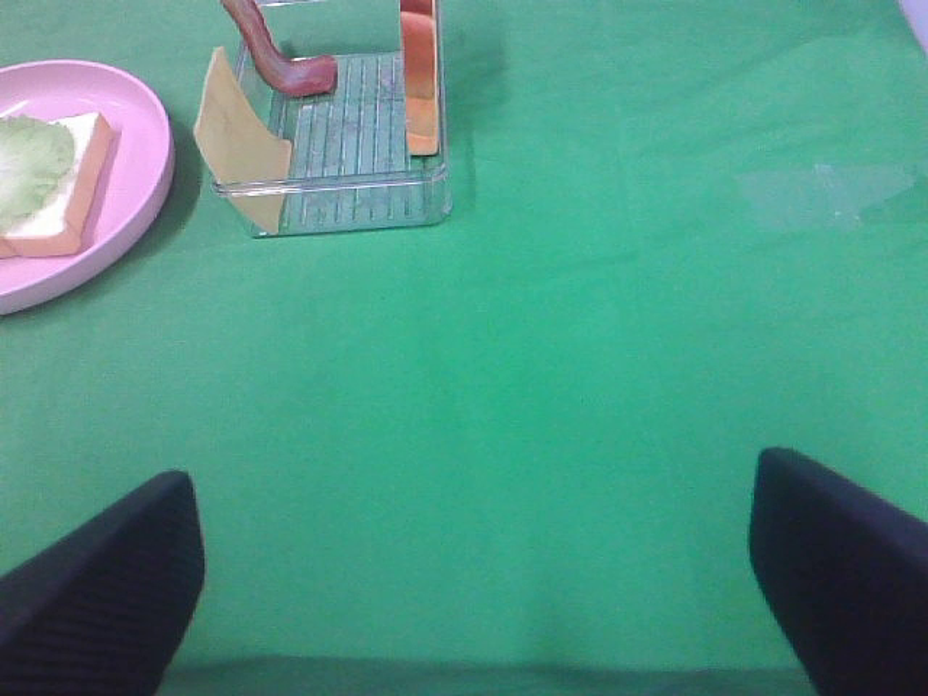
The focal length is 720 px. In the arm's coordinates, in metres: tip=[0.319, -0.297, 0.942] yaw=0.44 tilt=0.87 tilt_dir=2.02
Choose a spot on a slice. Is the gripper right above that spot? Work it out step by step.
Slice: pixel (52, 231)
Spot straight below the gripper: (453, 640)
Error right in the picture ≈ -0.231 m
Error up in the picture ≈ 0.217 m
Picture right, in the arm's axes = (cos(yaw), sin(yaw)) = (cos(0.44), sin(0.44)) = (0.905, 0.426)
Picture up, in the arm's axes = (-sin(yaw), cos(yaw)) = (-0.426, 0.905)
Move = error right × picture right + error up × picture up = -0.231 × (0.905, 0.426) + 0.217 × (-0.426, 0.905) = (-0.301, 0.098) m
New position = tip + move = (0.319, -0.297) + (-0.301, 0.098) = (0.018, -0.199) m
Length of the move = √((-0.301)² + 0.098²) = 0.317 m
Lined up (within 0.02 m)? 0.317 ≥ 0.02, so no
